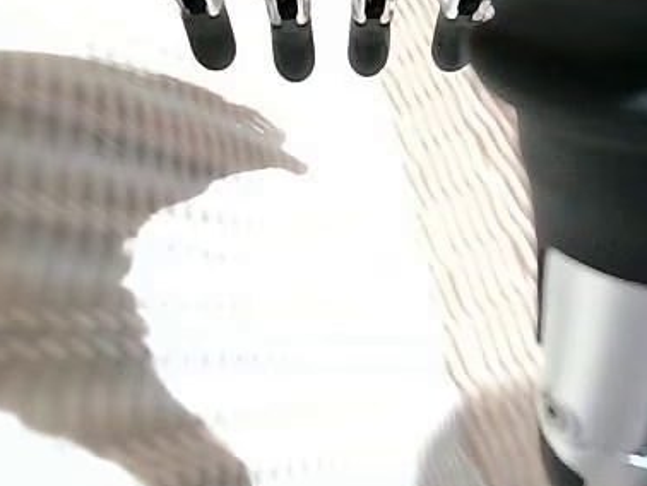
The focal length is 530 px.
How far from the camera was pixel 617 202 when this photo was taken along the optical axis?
0.058 metres

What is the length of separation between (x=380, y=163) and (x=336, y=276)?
7.5 centimetres

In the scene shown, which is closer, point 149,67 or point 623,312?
point 623,312

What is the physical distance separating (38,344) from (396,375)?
130mm

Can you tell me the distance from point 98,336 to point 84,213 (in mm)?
30

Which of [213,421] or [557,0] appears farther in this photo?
[213,421]

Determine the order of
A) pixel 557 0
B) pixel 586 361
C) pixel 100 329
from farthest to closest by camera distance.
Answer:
pixel 100 329
pixel 586 361
pixel 557 0

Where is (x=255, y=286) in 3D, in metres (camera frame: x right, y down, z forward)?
(-0.021, 0.013, 0.165)

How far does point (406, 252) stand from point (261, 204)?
0.279 feet

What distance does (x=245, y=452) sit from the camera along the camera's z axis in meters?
0.144

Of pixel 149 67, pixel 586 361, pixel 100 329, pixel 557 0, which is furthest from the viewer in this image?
pixel 149 67

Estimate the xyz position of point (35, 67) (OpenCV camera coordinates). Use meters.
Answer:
(-0.074, -0.045, 0.132)

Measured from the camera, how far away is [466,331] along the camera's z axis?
0.234 metres

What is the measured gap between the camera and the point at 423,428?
0.677 ft

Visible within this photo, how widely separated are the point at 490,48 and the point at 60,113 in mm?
113

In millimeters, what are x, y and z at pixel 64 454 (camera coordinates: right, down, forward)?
(-53, 43, 110)

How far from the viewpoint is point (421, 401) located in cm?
21.2

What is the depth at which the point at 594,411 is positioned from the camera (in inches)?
3.00

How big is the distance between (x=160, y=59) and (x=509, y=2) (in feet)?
0.446

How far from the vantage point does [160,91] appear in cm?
16.1

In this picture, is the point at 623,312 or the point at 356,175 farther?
the point at 356,175

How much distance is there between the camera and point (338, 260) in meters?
0.202

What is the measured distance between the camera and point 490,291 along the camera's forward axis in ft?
0.768
